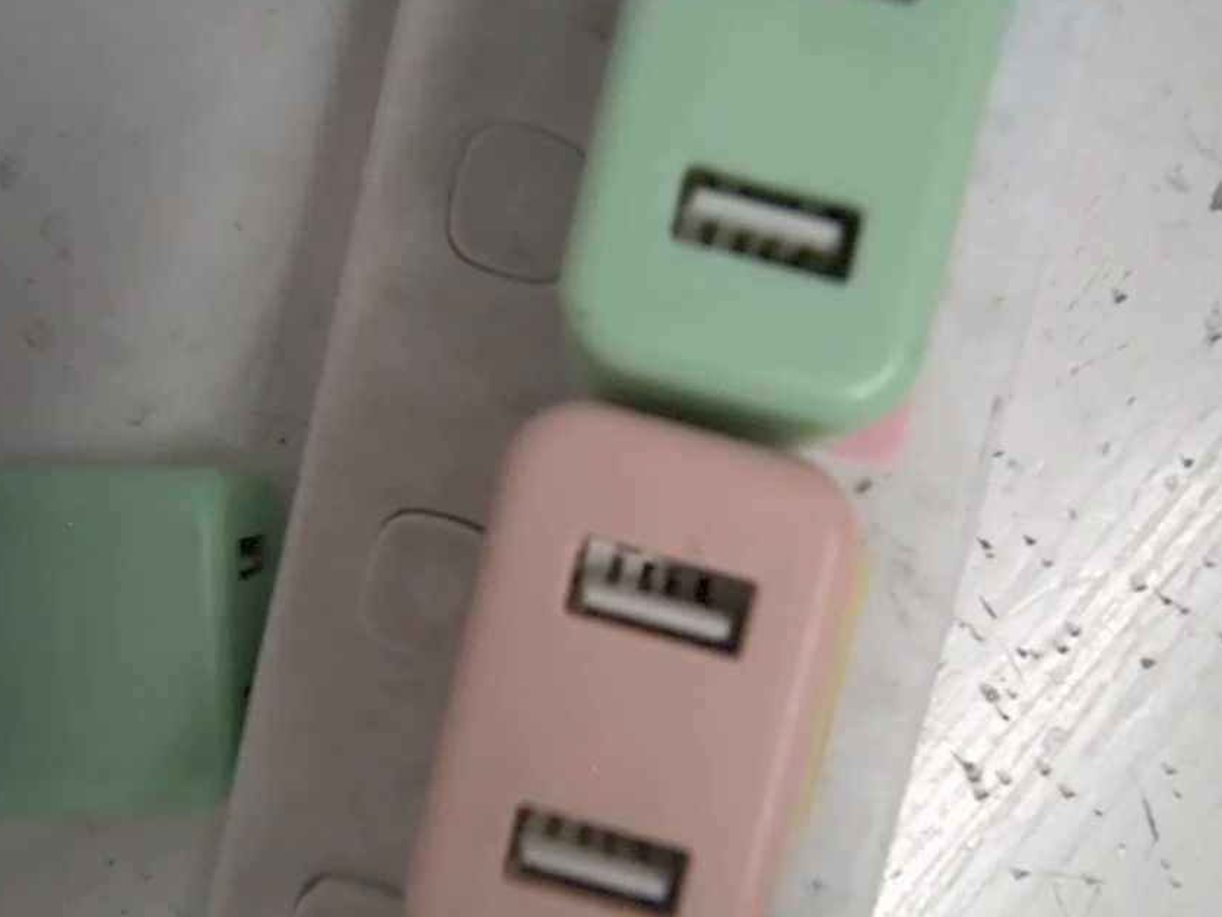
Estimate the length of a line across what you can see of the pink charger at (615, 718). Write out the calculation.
Physical size ≈ 2.6 cm
Edge pixels: (454, 681), (811, 765)
Apparent size = √((811 − 454)² + (765 − 681)²) = 367 px
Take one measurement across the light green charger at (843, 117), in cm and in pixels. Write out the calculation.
Physical size ≈ 2.5 cm
Edge pixels: (612, 60), (973, 150)
Apparent size = √((973 − 612)² + (150 − 60)²) = 372 px
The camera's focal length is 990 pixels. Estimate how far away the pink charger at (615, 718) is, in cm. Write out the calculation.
Depth = focal length × physical size ÷ apparent size = 990 × 2.6 ÷ 367 = 7.0 cm
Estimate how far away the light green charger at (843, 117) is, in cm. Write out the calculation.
Depth = focal length × physical size ÷ apparent size = 990 × 2.5 ÷ 372 = 6.7 cm
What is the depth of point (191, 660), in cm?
12.0
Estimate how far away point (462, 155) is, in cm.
11.0
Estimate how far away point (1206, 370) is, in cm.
14.0
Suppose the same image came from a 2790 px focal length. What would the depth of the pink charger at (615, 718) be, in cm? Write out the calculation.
Depth = focal length × physical size ÷ apparent size = 2790 × 2.6 ÷ 367 = 19.8 cm
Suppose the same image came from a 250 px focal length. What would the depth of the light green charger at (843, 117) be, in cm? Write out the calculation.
Depth = focal length × physical size ÷ apparent size = 250 × 2.5 ÷ 372 = 1.7 cm
